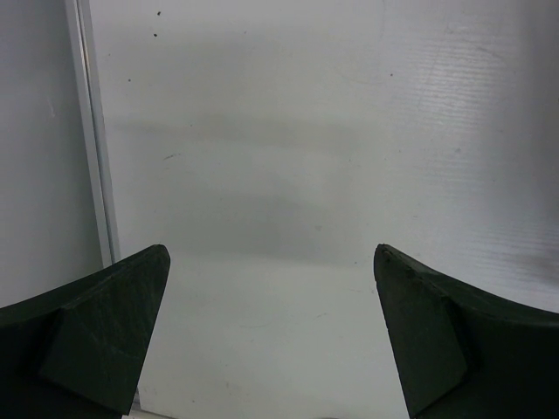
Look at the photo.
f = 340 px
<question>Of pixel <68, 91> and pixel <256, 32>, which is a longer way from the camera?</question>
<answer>pixel <68, 91></answer>
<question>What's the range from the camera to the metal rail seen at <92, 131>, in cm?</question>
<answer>26.5 centimeters</answer>
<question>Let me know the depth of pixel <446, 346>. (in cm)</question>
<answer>8.4 centimeters</answer>
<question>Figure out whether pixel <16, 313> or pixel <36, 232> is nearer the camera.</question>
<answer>pixel <16, 313></answer>
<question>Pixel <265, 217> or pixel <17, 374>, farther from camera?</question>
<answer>pixel <265, 217></answer>
